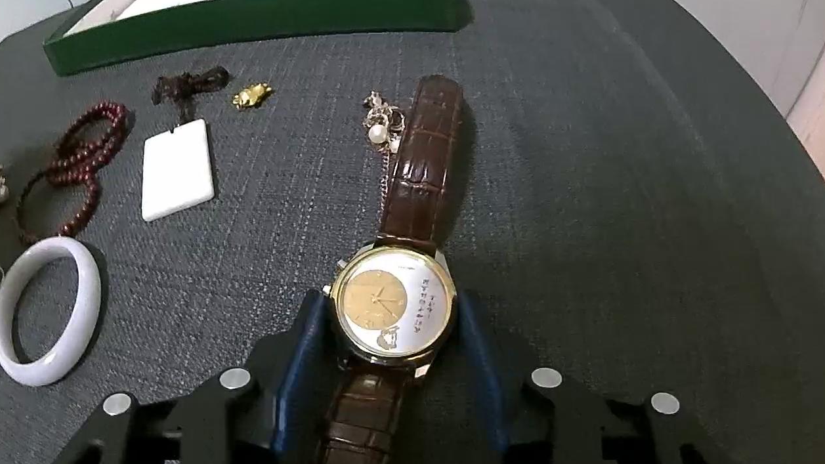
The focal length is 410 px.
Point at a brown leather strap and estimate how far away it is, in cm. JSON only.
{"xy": [412, 220], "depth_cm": 13.1}
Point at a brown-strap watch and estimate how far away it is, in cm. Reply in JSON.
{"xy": [394, 295], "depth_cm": 11.5}
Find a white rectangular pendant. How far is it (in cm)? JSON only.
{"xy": [179, 179], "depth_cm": 16.1}
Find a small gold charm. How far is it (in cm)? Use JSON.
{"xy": [252, 96], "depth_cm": 19.7}
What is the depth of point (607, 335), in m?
0.120
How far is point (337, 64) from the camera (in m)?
0.219
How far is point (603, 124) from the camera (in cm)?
18.8
